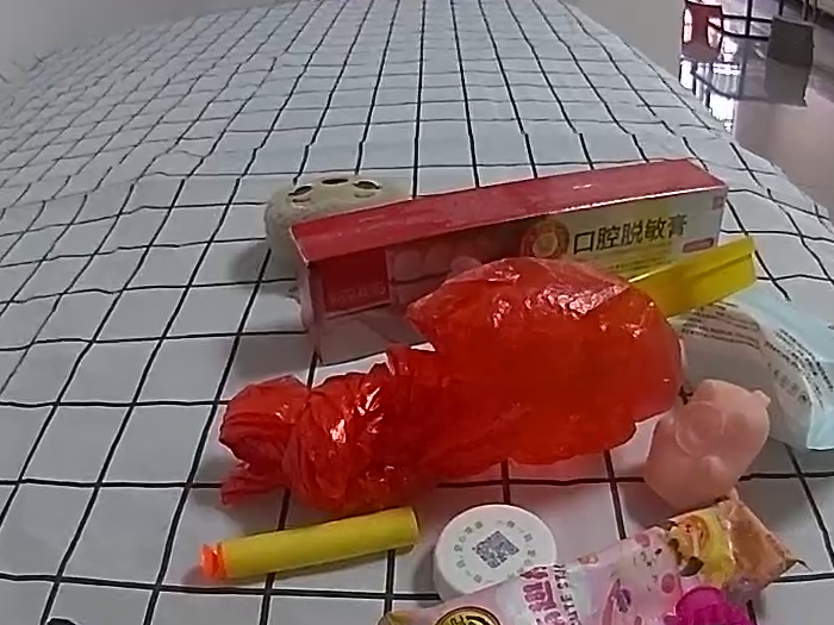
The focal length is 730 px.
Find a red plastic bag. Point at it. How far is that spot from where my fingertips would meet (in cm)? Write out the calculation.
Where the fingertips would meet: at (389, 613), depth ≈ 13.1 cm
Red plastic bag: at (545, 364), depth ≈ 22.0 cm
Forward = object depth - fingertip depth = 22.0 - 13.1 = 8.9 cm
Right of the fingertips ≈ 4.8 cm
Down from the fingertips ≈ -5.3 cm
Distance = √(forward² + right² + down²) = √(8.9² + 4.8² + (-5.3)²) = 11.4 cm
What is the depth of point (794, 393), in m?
0.231
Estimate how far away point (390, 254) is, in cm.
29.3
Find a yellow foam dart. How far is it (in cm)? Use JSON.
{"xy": [717, 273], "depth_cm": 27.0}
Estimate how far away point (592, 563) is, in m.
0.203
